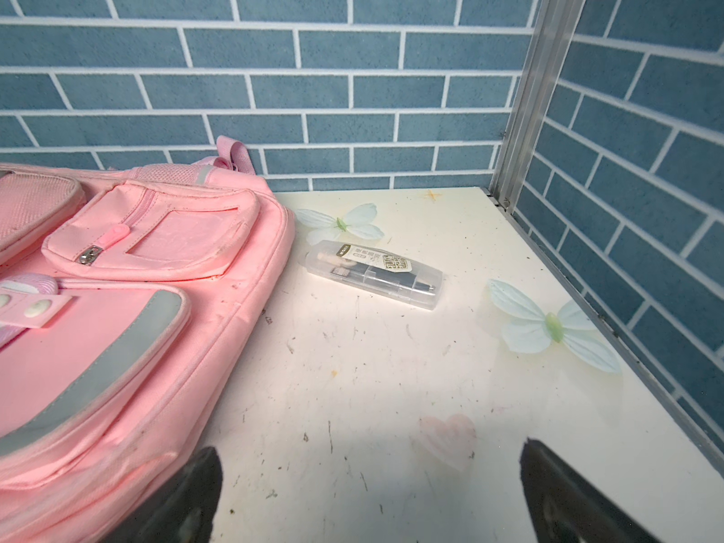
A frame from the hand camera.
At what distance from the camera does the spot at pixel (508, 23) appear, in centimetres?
38.1 centimetres, roughly.
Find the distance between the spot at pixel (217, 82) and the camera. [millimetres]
Estimated at 385 millimetres.
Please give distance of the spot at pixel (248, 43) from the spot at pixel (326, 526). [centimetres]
About 44.1 centimetres.
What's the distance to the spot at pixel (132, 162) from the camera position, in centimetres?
It's about 43.1 centimetres away.
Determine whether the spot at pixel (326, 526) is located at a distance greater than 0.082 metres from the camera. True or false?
true
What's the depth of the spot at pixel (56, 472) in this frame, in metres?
0.129 metres or so.
